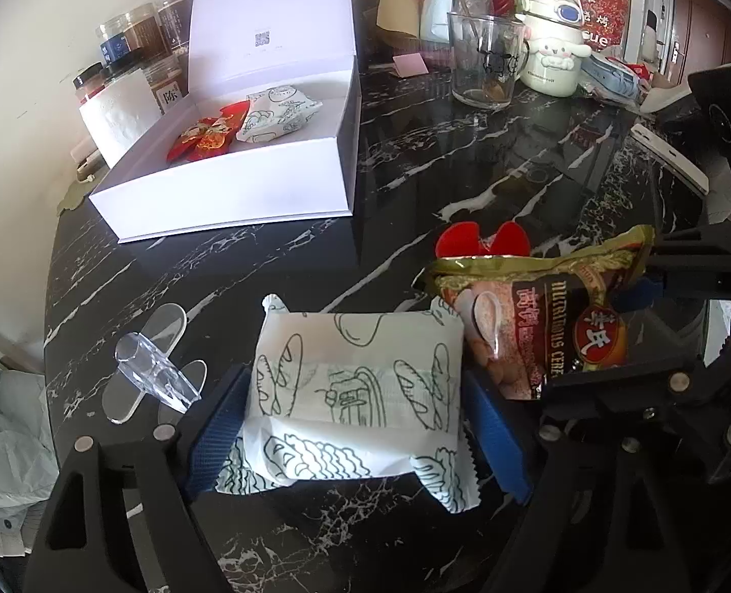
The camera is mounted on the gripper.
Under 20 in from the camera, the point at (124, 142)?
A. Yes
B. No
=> A.
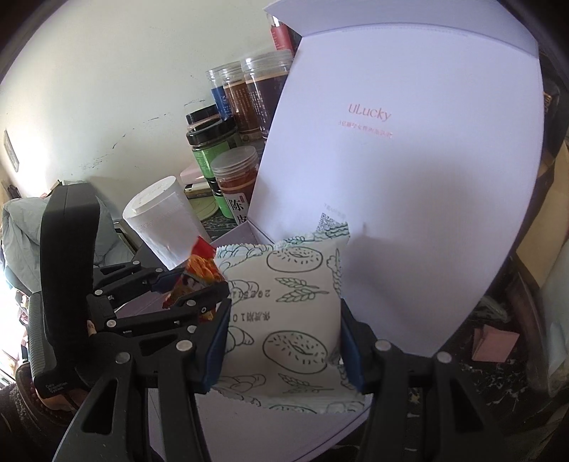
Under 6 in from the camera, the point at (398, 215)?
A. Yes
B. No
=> A.
